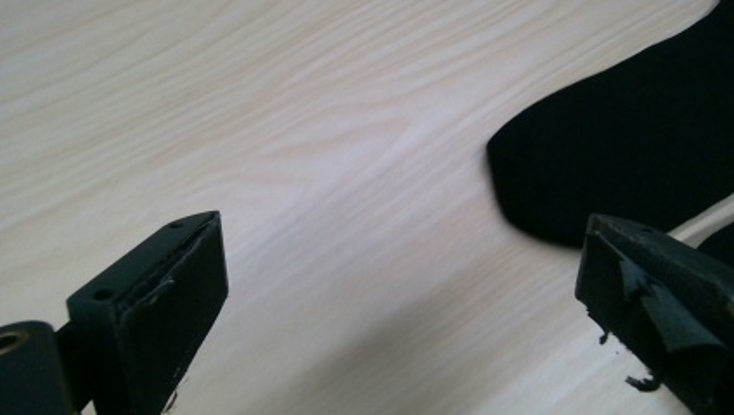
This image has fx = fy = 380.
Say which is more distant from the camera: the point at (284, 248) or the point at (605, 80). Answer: point at (605, 80)
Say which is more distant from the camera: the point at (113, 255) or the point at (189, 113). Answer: point at (189, 113)
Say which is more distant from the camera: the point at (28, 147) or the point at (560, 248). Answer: point at (28, 147)
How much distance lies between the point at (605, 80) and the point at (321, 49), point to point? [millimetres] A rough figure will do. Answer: 150
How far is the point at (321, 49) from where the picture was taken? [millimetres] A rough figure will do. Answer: 208
